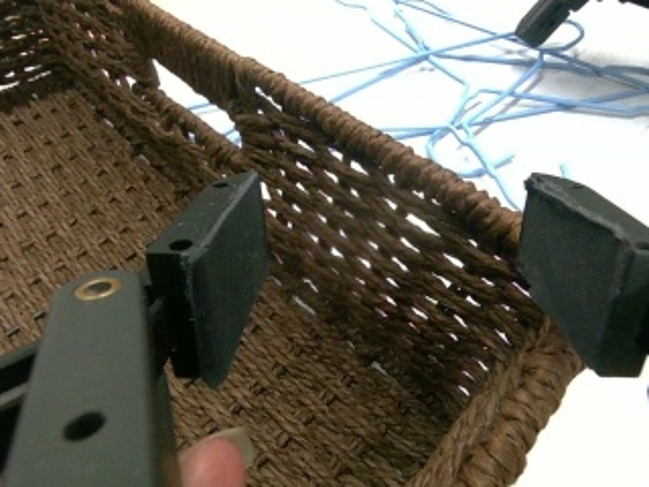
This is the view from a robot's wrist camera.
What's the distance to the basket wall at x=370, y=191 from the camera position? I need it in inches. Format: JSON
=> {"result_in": 5.9}
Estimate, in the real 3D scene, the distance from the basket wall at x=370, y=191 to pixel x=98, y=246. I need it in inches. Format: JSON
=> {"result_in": 6.8}
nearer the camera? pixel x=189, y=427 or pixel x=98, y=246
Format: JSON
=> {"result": "pixel x=189, y=427"}
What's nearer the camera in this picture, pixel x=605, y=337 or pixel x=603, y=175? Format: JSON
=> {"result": "pixel x=605, y=337"}
